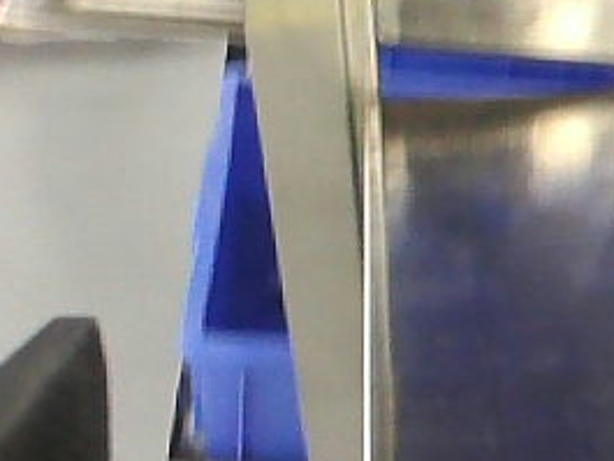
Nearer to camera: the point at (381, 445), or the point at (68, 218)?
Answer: Of the point at (68, 218) and the point at (381, 445), the one nearer the lens is the point at (381, 445).
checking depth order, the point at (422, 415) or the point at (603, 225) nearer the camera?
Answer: Between the point at (603, 225) and the point at (422, 415), the nearer to the camera turns out to be the point at (422, 415).
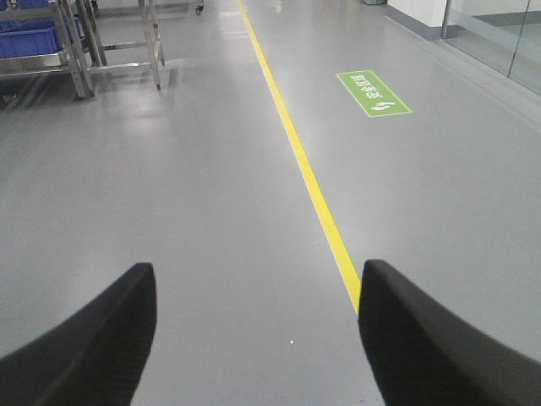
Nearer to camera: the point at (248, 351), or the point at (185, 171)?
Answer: Of the point at (185, 171) and the point at (248, 351), the one nearer the lens is the point at (248, 351).
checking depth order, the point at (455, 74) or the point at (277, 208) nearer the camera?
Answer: Between the point at (277, 208) and the point at (455, 74), the nearer to the camera turns out to be the point at (277, 208).
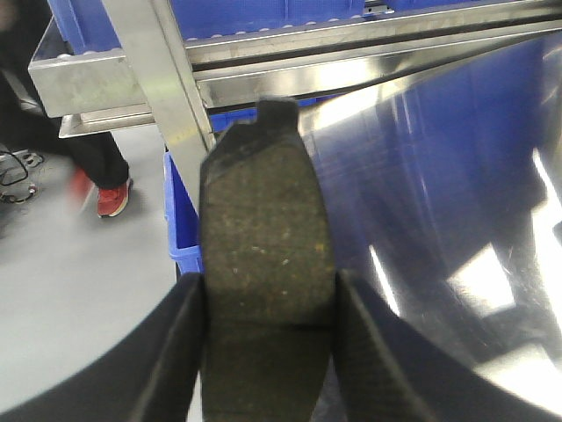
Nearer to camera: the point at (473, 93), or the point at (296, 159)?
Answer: Of the point at (296, 159) and the point at (473, 93), the one nearer the lens is the point at (296, 159).
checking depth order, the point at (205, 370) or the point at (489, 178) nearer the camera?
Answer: Between the point at (489, 178) and the point at (205, 370), the nearer to the camera turns out to be the point at (205, 370).
